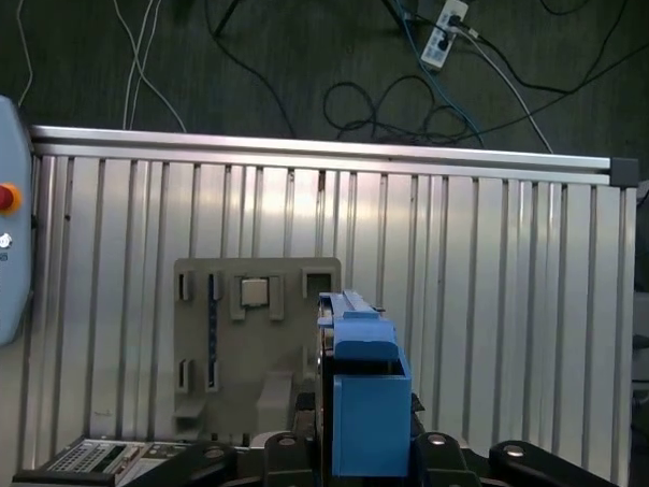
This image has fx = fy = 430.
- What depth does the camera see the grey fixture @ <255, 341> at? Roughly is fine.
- The range from the camera to the grey fixture @ <255, 341> is 0.53 metres.
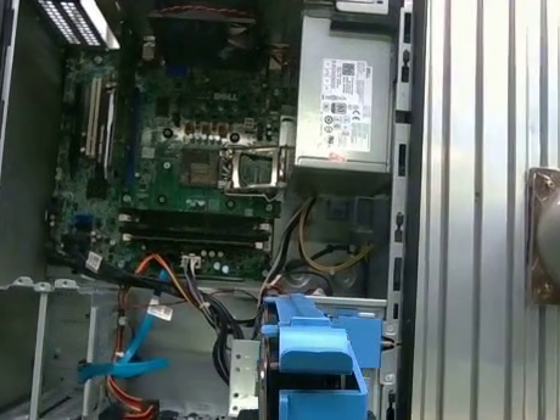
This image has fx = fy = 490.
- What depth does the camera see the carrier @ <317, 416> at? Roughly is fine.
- The range from the camera to the carrier @ <317, 416> is 0.11 metres.
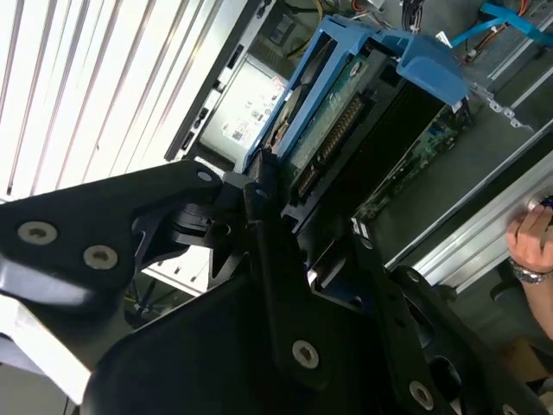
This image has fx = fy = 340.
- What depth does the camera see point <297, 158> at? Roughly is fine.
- The range from the camera to point <297, 158> is 0.14 metres.
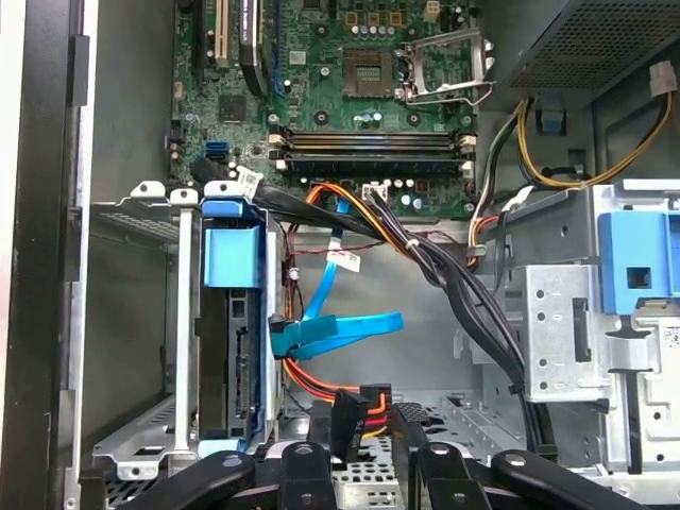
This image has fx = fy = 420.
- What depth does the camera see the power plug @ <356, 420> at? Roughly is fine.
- The range from the camera to the power plug @ <356, 420> is 0.15 metres.
